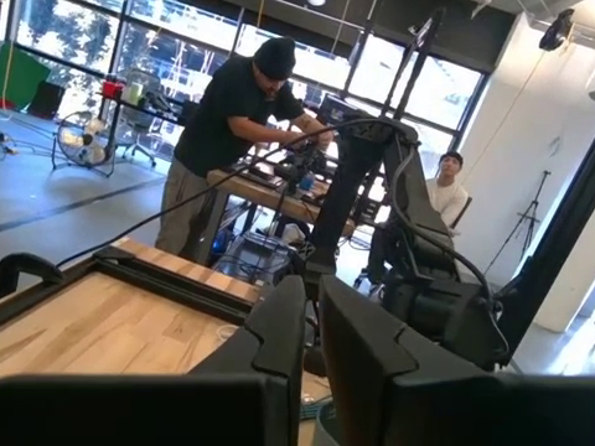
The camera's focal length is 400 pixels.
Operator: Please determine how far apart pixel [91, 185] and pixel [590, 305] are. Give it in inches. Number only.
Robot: 201.2
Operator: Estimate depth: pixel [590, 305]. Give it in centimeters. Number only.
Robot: 416.0
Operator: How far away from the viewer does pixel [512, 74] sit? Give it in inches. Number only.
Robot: 167.9
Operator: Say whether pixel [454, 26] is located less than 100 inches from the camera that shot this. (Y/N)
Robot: N
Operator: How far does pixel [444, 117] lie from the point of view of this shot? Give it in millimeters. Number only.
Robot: 4488
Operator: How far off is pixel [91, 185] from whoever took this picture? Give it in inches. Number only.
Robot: 149.0
